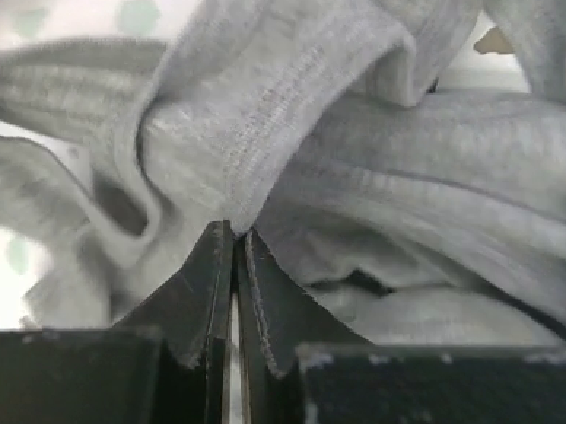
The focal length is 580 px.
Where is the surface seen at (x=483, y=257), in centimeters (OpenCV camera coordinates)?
(5.8, 1.3, 17.1)

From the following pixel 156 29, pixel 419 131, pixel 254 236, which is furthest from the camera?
pixel 156 29

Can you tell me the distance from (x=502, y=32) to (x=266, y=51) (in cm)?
7.9

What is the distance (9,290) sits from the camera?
0.900ft

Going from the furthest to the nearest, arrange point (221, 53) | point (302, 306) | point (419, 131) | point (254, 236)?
point (419, 131)
point (221, 53)
point (254, 236)
point (302, 306)

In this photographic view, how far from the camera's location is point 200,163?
14.5cm

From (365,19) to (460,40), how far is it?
0.121ft

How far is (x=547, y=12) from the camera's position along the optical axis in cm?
17.0

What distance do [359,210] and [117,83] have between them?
8.2cm

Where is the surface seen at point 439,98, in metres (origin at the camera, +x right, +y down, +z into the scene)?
(0.049, -0.036, 0.181)

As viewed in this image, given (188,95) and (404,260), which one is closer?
(188,95)

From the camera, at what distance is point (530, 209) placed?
0.559 feet

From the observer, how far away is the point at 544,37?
0.172 meters

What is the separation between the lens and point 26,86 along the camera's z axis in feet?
0.521

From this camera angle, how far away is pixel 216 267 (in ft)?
0.356

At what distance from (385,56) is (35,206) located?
120 millimetres

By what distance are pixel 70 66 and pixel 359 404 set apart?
0.151m

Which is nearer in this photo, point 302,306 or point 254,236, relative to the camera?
point 302,306

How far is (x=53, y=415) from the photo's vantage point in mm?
31

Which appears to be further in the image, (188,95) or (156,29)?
(156,29)

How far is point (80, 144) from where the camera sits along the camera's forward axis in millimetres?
168

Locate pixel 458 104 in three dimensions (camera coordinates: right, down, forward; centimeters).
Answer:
(5.4, -3.3, 17.8)

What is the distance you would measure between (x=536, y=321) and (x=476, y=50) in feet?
0.278
